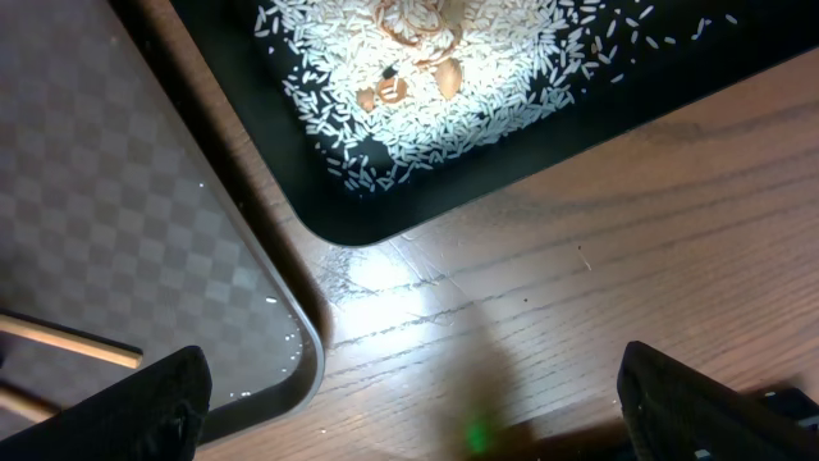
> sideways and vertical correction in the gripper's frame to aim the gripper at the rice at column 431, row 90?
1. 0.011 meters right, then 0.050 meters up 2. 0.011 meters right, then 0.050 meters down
1.
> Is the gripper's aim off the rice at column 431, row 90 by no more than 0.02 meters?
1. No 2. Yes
1.
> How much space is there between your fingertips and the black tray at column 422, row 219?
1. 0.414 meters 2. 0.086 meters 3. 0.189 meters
2.
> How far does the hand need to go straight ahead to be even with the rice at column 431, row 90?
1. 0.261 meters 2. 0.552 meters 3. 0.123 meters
3.
